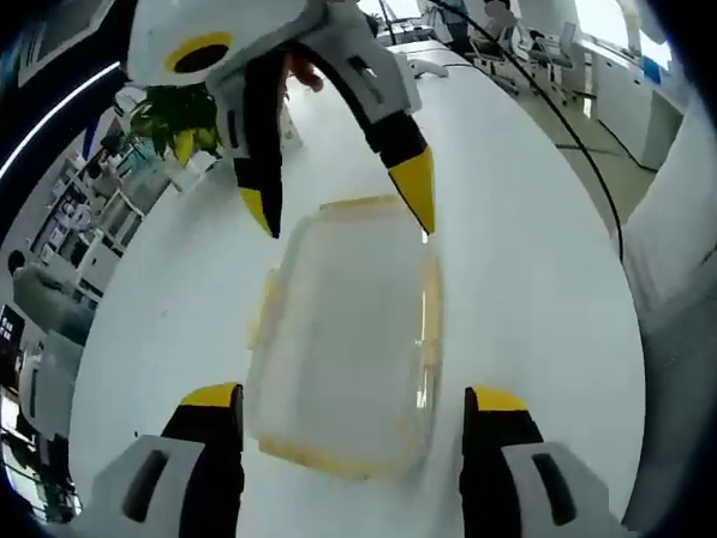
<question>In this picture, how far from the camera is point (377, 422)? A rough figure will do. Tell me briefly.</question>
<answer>That's 7 inches.</answer>
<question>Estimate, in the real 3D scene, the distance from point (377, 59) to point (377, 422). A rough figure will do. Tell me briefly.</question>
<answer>Around 9 inches.</answer>
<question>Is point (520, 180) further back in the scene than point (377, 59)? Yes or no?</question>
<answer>yes</answer>
